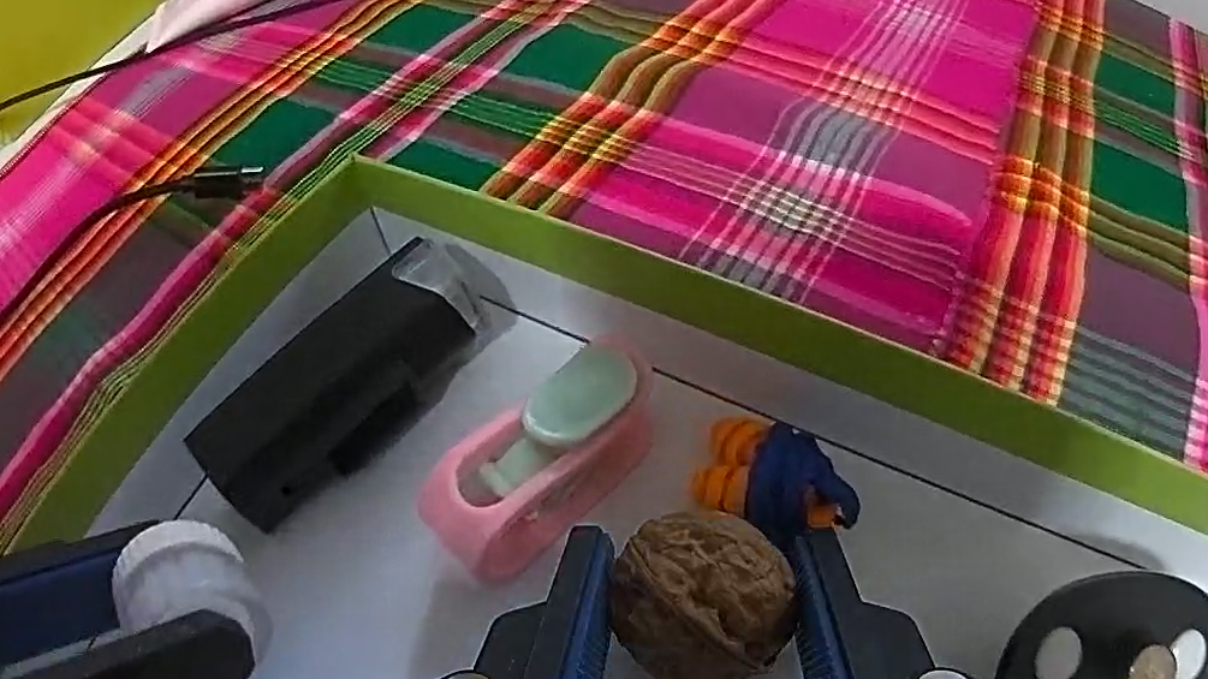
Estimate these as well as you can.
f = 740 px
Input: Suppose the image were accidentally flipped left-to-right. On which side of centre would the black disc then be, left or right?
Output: left
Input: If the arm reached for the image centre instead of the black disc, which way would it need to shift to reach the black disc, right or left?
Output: right
